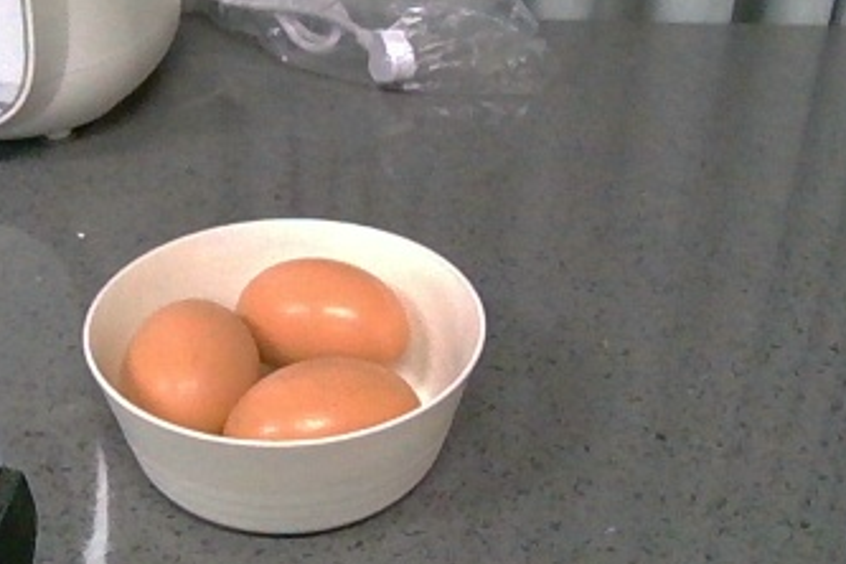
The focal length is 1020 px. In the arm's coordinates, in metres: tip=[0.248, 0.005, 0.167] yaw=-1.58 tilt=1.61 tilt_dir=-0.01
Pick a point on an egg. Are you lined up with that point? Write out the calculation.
Egg: pixel (191, 362)
Where the gripper would land if it went straight down: below the image
Offset right in the image ≈ -0.056 m
Offset up in the image ≈ 0.170 m
Image right, in the arm's axes = (cos(yaw), sin(yaw)) = (cos(-1.58), sin(-1.58)) = (-0.009, -1.000)
Image up, in the arm's axes = (-sin(yaw), cos(yaw)) = (1.000, -0.009)
Move = offset right * image right + offset up * image up = -0.056 * (-0.009, -1.000) + 0.170 * (1.000, -0.009) = (0.171, 0.054) m
Target = tip + move = (0.248, 0.005) + (0.171, 0.054) = (0.419, 0.059) m
Distance to move = sqrt(0.171^2 + 0.054^2) = 0.179 m
Lined up (within 0.02 m)? 0.179 >= 0.02, so no
